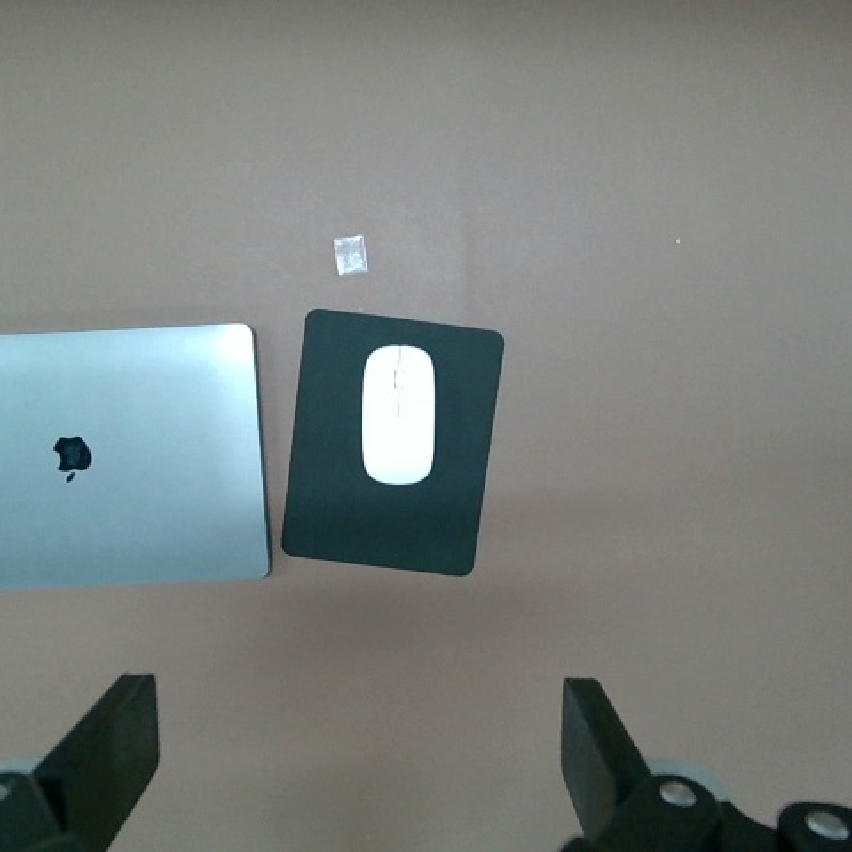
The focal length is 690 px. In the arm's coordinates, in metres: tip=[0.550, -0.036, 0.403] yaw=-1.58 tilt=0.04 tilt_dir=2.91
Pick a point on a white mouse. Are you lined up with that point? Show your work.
White mouse: at (396, 409)
Spot straight below the gripper: (397, 444)
Error right in the picture: about 0.000 m
Error up in the picture: about 0.029 m
Picture right, in the arm's axes = (cos(yaw), sin(yaw)) = (cos(-1.58), sin(-1.58)) = (-0.009, -1.000)
Picture up, in the arm's axes = (-sin(yaw), cos(yaw)) = (1.000, -0.009)
Move = error right * picture right + error up * picture up = 0.000 * (-0.009, -1.000) + 0.029 * (1.000, -0.009) = (0.029, 0.000) m
New position = tip + move = (0.550, -0.036) + (0.029, 0.000) = (0.579, -0.036) m
Length of the move = sqrt(0.029^2 + 0.000^2) = 0.029 m
Lined up (within 0.02 m)? 0.029 >= 0.02, so no
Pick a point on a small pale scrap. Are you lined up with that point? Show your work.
Small pale scrap: at (350, 249)
Spot straight below the gripper: (397, 444)
Error right in the picture: about -0.034 m
Error up in the picture: about 0.159 m
Picture right, in the arm's axes = (cos(yaw), sin(yaw)) = (cos(-1.58), sin(-1.58)) = (-0.009, -1.000)
Picture up, in the arm's axes = (-sin(yaw), cos(yaw)) = (1.000, -0.009)
Move = error right * picture right + error up * picture up = -0.034 * (-0.009, -1.000) + 0.159 * (1.000, -0.009) = (0.159, 0.033) m
New position = tip + move = (0.550, -0.036) + (0.159, 0.033) = (0.709, -0.003) m
Length of the move = sqrt(0.159^2 + 0.033^2) = 0.162 m
Lined up (within 0.02 m)? 0.162 >= 0.02, so no
